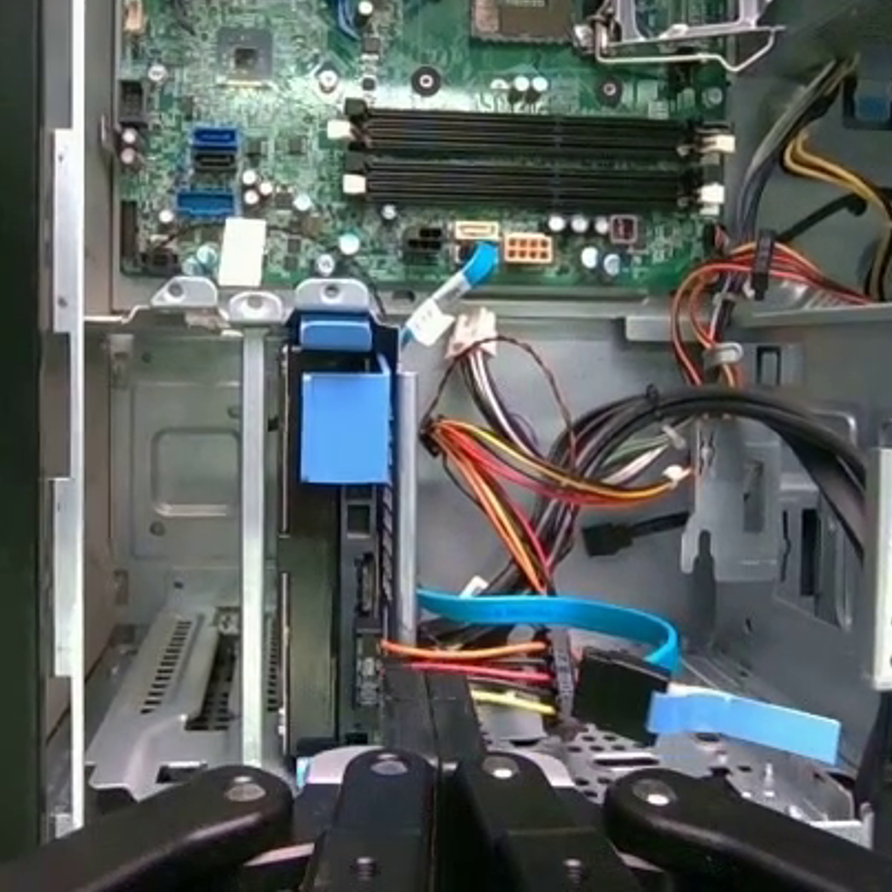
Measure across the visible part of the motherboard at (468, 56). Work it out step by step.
True size ≈ 23.9 cm
Opposite edges: (120, 48), (715, 62)
Size in the image = √((715 - 120)² + (62 - 48)²) = 595 px
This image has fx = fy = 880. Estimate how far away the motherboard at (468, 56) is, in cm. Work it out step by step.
Distance = focal length × true size / size in the image = 880 × 23.9 / 595 = 35.3 cm
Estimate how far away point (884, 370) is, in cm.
26.4
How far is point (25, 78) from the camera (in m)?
0.184
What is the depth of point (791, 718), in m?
0.161
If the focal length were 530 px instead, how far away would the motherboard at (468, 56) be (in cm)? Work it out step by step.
Distance = focal length × true size / size in the image = 530 × 23.9 / 595 = 21.3 cm
